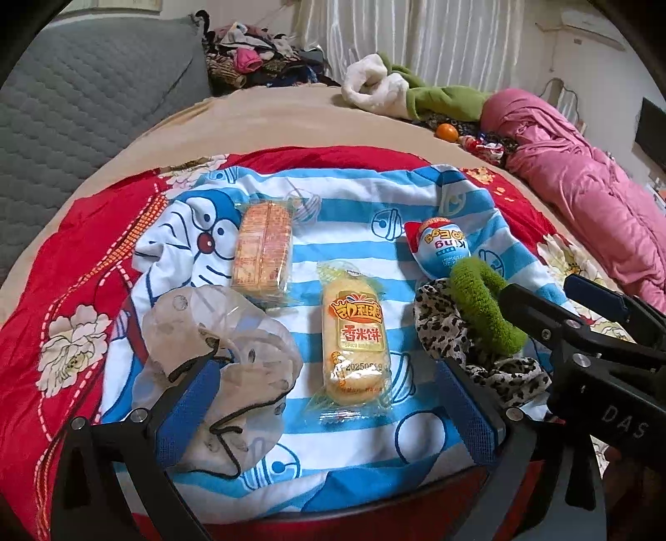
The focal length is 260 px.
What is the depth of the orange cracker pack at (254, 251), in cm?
18.4
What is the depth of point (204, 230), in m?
0.19
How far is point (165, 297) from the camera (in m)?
0.12
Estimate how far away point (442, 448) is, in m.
0.12
